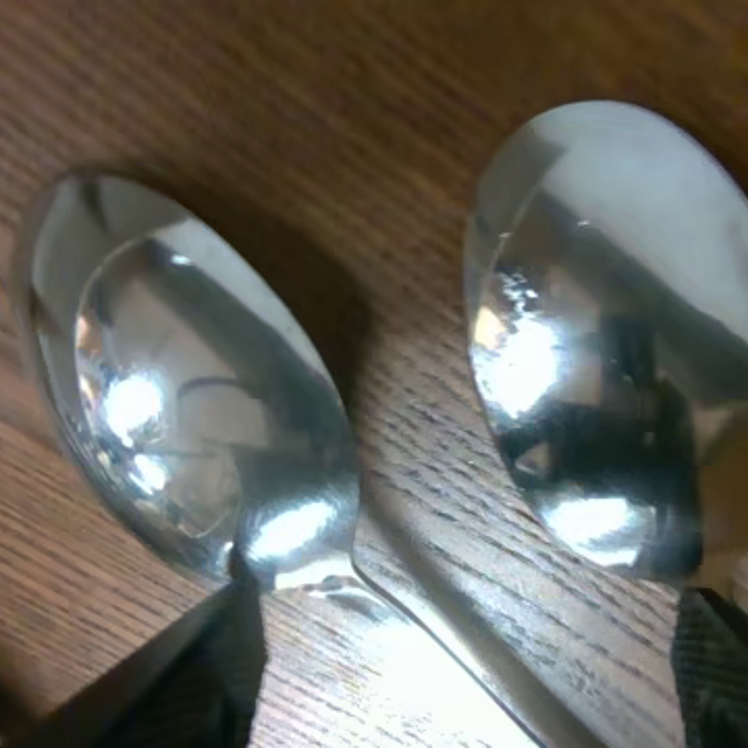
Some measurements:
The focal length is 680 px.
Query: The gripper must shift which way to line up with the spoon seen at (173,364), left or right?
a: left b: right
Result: a
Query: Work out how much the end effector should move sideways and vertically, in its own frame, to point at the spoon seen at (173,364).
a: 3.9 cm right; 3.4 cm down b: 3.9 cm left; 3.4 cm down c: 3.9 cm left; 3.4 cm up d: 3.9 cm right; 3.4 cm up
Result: c
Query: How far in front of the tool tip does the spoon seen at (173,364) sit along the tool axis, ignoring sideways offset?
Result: 1.1 cm
